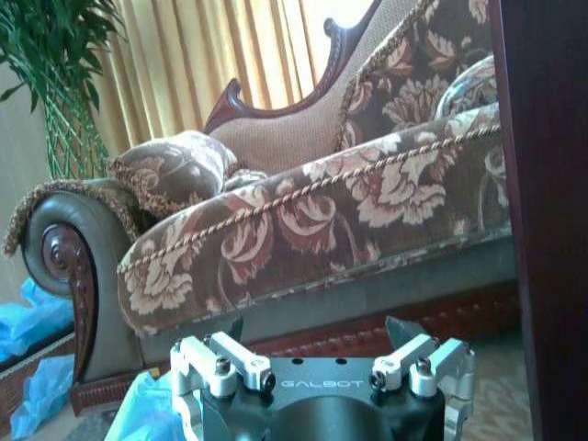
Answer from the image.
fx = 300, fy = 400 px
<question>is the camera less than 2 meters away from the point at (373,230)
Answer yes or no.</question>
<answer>Yes</answer>
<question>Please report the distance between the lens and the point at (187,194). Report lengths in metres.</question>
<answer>0.930 meters</answer>
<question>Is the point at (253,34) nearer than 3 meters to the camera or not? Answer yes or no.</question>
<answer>Yes</answer>
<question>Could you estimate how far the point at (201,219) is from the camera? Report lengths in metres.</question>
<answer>0.754 meters</answer>
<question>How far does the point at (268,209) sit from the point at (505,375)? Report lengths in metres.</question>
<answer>0.637 meters</answer>
